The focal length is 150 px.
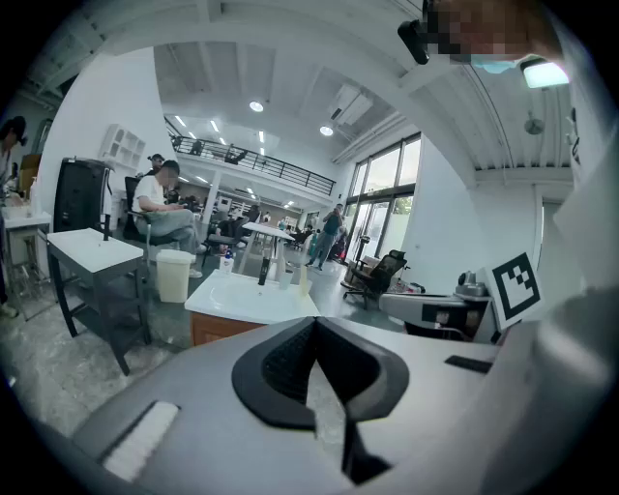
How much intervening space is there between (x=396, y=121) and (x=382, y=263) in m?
3.95

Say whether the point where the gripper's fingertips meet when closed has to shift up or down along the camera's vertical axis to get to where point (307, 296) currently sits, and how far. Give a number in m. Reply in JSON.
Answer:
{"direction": "down", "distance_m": 0.256}

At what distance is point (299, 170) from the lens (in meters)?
6.24

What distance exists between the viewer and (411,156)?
10.410 feet

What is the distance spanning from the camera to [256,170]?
214.23 inches

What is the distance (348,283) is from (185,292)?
276.0cm

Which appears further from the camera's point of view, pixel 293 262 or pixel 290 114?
pixel 290 114

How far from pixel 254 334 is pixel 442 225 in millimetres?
3064

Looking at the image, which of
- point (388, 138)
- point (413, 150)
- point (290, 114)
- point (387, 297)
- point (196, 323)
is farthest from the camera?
point (290, 114)

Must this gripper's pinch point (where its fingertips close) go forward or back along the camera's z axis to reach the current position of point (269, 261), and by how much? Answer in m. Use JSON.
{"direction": "forward", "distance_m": 0.724}

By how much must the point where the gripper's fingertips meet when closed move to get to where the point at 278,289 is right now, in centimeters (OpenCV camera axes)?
(-21.2, 21.1, 75.1)

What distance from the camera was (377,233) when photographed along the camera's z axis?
13.159 ft

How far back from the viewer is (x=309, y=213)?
8.33 metres

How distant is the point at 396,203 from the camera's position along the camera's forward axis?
356.1cm

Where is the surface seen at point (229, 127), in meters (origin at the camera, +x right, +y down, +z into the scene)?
(-3.761, -5.495, 5.104)

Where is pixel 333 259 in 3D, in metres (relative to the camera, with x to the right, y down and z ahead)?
(0.775, 0.477, 5.189)

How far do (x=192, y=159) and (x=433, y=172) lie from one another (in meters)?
8.01

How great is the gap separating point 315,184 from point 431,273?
579.4 centimetres

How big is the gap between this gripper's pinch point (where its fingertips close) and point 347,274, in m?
3.37

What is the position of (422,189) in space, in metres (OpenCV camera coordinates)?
(2.289, -1.190, 2.499)

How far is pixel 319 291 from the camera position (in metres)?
2.29

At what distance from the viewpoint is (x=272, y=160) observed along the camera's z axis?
6.14 m

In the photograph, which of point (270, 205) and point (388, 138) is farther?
point (270, 205)

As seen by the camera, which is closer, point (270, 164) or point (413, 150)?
point (413, 150)

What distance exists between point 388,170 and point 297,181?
12.604ft

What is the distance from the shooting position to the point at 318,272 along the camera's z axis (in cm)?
336.6

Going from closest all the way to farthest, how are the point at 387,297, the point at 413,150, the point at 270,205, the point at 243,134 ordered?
the point at 387,297
the point at 413,150
the point at 243,134
the point at 270,205
